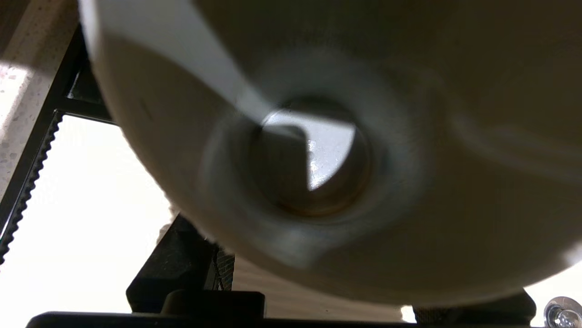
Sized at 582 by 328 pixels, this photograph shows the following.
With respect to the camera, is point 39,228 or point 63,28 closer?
point 39,228

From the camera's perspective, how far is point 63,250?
138 mm

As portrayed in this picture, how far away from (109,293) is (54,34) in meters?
0.173

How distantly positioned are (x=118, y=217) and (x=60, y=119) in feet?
0.202

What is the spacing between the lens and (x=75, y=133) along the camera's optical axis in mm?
150

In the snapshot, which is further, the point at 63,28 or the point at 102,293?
the point at 63,28

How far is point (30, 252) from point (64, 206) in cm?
2.4

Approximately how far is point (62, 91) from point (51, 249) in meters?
0.081

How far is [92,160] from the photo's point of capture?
14.7 centimetres

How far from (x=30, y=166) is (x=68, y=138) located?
22mm

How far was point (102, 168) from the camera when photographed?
147 millimetres

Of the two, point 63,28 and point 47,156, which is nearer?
point 47,156

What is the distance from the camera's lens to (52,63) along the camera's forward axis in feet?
0.631

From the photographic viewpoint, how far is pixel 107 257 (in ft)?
0.454

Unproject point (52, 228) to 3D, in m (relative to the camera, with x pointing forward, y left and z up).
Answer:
(0.139, 0.114, -0.028)

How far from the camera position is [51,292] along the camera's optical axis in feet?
0.439

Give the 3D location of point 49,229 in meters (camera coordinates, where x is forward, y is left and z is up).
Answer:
(0.139, 0.115, -0.028)

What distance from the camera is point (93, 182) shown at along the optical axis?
0.145m

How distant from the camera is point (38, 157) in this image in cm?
14.7

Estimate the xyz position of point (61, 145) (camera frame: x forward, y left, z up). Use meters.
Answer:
(0.149, 0.117, 0.012)

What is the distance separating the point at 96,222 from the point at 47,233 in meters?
0.022
